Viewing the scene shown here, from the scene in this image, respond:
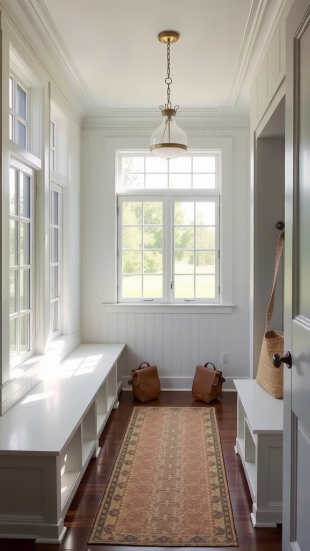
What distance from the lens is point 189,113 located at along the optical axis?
4.67 meters

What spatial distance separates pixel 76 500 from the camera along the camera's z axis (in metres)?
2.59

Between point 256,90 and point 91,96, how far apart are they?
61.8 inches

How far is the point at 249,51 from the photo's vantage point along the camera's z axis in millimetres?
3283

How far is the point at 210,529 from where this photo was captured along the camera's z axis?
231 cm

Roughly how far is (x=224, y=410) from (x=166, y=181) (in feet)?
7.93

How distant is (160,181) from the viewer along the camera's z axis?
15.9ft

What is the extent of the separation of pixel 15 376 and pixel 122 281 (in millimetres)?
2259

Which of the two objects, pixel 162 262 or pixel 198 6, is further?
pixel 162 262

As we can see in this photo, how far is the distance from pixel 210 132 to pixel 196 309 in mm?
1870

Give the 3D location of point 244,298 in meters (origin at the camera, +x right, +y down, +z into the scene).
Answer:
(0.94, 0.24, 4.74)

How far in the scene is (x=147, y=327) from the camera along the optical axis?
189 inches

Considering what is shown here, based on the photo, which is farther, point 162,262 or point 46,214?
point 162,262

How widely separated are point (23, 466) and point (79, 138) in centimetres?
345

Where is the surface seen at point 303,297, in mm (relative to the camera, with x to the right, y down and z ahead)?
(483, 73, 1462)

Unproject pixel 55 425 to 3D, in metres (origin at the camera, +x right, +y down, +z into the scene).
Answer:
(-0.54, 0.82, 2.46)

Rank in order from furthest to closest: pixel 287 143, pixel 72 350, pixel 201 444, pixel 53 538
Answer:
pixel 72 350 → pixel 201 444 → pixel 53 538 → pixel 287 143

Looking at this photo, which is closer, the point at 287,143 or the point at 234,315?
the point at 287,143

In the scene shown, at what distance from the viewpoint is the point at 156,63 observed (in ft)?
11.6

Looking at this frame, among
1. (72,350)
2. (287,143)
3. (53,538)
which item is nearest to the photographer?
(287,143)

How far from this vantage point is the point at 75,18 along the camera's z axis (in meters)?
2.87

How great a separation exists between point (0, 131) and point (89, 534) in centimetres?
217

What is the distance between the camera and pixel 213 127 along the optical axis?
15.6ft
